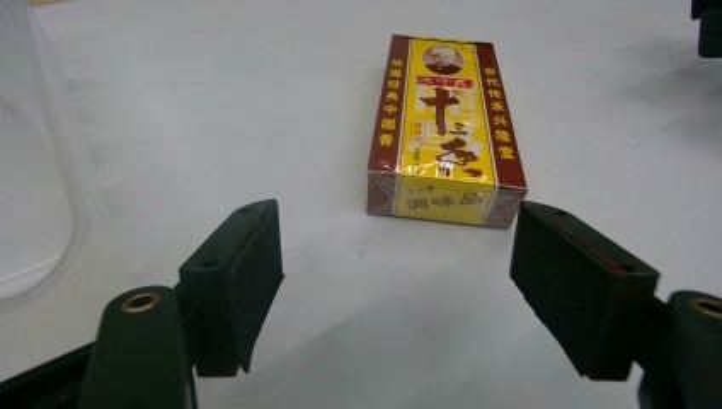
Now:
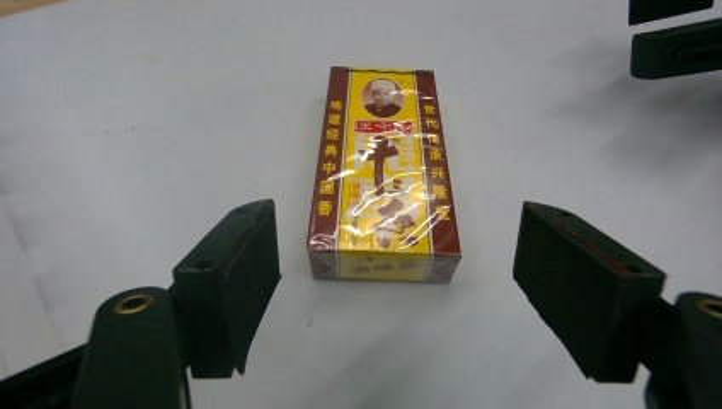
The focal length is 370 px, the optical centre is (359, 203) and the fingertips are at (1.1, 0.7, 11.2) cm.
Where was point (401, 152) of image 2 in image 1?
[462, 102]
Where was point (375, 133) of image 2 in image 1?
[436, 86]
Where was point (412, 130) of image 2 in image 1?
[473, 86]
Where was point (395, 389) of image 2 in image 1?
[444, 335]
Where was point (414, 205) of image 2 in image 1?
[477, 144]
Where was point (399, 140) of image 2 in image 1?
[460, 93]
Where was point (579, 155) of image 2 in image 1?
[641, 132]
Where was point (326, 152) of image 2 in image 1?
[387, 97]
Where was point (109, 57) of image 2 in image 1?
[181, 28]
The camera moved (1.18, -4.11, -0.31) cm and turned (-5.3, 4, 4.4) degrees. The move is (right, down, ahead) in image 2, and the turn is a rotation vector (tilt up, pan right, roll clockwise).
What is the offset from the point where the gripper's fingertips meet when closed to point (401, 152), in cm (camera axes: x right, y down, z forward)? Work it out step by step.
In image 1: (462, 102)
Lens distortion: small
With the camera's turn undone = (462, 102) rotated by (5.3, -4, -4.4) degrees = (428, 59)
Parallax in y = 59 − 152 = -93 px
Pixels from centre = 59 − 203 = -144 px
Depth = (focal length × move down − pixels from centre × move ahead) ÷ parallax = (370 × (-4.11) − (-144) × (-0.31)) ÷ (-93) = (-1520.7 − 44.64) ÷ (-93) = -1565.34 ÷ (-93) = 16.8 cm
Right of the camera = (x − centre x) × depth ÷ focal length = (401 − 359) × 16.8 ÷ 370 = 1.9 cm
Down from the camera = (y − centre y) × depth ÷ focal length = (152 − 203) × 16.8 ÷ 370 = -2.3 cm
From the fingertips = (right, down, depth) − fingertips = (1.9, -2.3, 16.8) − (1.1, 0.7, 11.2) = (0.8, -3.0, 5.6) cm
Would the fingertips close on that exact spot? no
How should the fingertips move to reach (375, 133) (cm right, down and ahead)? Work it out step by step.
In image 1: (436, 86)
Lens distortion: small
With the camera's turn undone = (436, 86) rotated by (5.3, -4, -4.4) degrees = (401, 44)
Parallax in y = 44 − 133 = -89 px
Pixels from centre = 44 − 203 = -159 px
Depth = (focal length × move down − pixels from centre × move ahead) ÷ parallax = (370 × (-4.11) − (-159) × (-0.31)) ÷ (-89) = (-1520.7 − 49.29) ÷ (-89) = -1569.99 ÷ (-89) = 17.6 cm
Right of the camera = (x − centre x) × depth ÷ focal length = (375 − 359) × 17.6 ÷ 370 = 0.8 cm
Down from the camera = (y − centre y) × depth ÷ focal length = (133 − 203) × 17.6 ÷ 370 = -3.3 cm
From the fingertips = (right, down, depth) − fingertips = (0.8, -3.3, 17.6) − (1.1, 0.7, 11.2) = (-0.3, -4.0, 6.4) cm
Would the fingertips close on that exact spot? no
